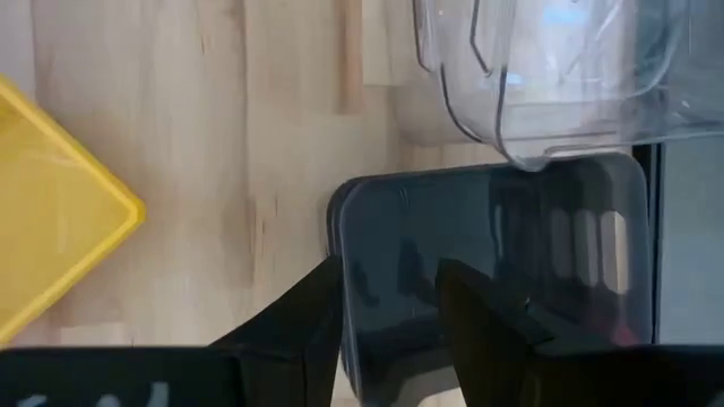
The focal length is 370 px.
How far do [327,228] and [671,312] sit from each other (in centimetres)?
40.3

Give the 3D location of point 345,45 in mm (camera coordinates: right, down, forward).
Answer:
(-12, -132, 303)

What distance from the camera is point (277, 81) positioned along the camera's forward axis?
0.290 meters

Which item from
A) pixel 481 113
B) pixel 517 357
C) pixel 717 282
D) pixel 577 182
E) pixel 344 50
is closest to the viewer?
pixel 517 357

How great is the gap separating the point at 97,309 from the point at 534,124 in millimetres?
401

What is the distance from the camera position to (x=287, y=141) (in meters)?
0.294

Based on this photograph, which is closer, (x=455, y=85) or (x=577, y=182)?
(x=577, y=182)

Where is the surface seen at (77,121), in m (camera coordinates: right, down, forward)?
(-0.199, -0.059, 0.256)

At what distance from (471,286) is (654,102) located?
433mm

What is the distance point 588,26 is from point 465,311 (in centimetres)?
39.8

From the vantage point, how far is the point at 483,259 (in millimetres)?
320

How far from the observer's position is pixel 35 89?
249 millimetres

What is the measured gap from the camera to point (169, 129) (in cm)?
27.1

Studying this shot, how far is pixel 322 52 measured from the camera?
29.8 cm

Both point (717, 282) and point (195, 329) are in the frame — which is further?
point (717, 282)

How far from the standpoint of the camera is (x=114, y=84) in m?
0.261

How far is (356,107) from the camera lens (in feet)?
1.010

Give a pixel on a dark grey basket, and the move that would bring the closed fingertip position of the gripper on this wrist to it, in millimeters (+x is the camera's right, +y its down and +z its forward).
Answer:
(487, 260), offset (100, 30, 212)
